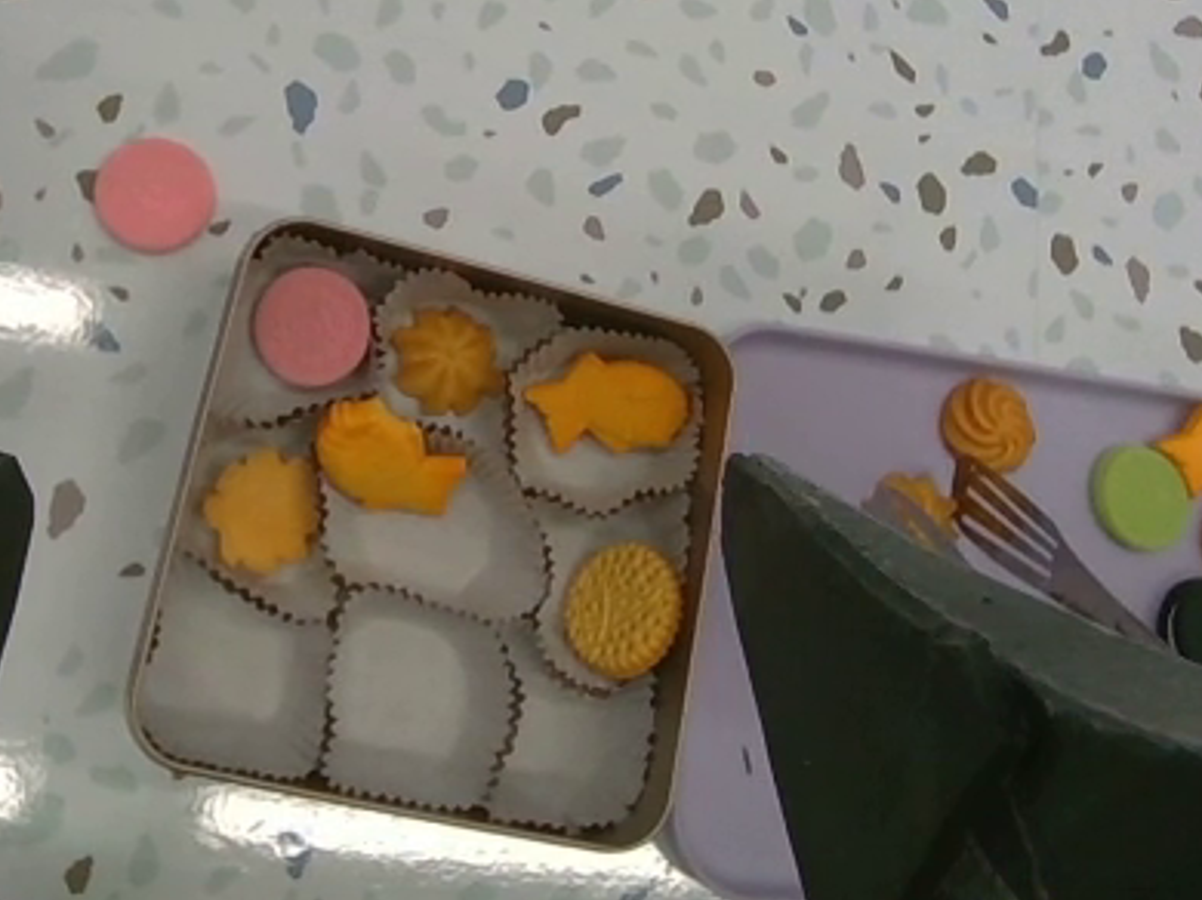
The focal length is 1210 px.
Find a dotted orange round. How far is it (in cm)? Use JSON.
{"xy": [624, 599], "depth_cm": 43.6}
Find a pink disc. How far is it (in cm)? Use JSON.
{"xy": [309, 322], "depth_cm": 43.9}
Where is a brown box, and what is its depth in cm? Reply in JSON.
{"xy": [584, 312], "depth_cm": 44.9}
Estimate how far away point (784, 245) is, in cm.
51.5
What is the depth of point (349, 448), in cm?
42.1
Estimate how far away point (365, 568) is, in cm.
44.0
